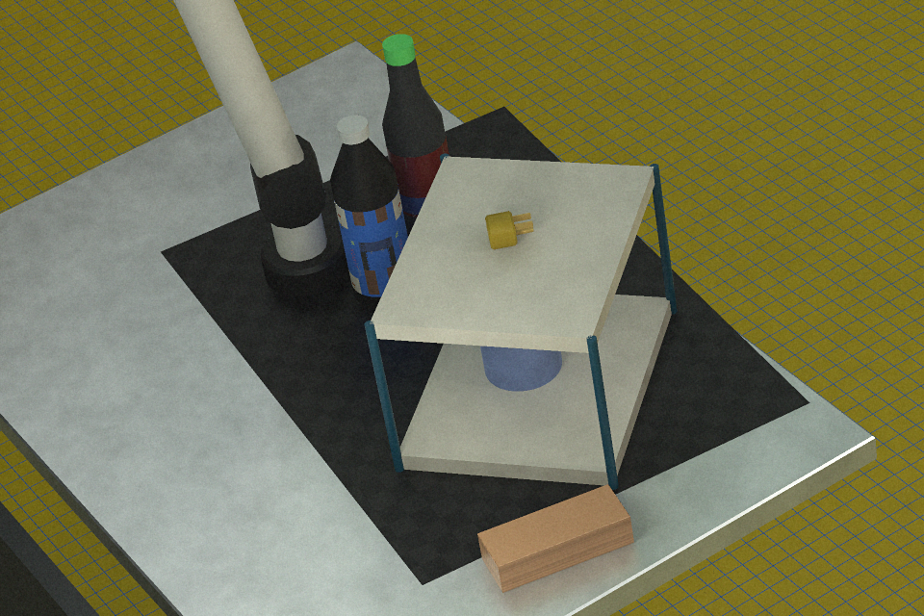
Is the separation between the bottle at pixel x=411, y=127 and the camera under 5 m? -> Yep
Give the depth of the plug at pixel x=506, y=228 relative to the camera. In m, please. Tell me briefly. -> It's about 2.70 m away.
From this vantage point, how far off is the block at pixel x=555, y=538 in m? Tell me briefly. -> Around 2.62 m.
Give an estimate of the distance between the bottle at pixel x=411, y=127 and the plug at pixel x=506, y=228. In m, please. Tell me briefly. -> About 0.27 m, straight-line.
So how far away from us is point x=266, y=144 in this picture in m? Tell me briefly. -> Roughly 2.89 m from the viewpoint.
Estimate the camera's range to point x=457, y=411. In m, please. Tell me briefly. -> The depth is 2.80 m.
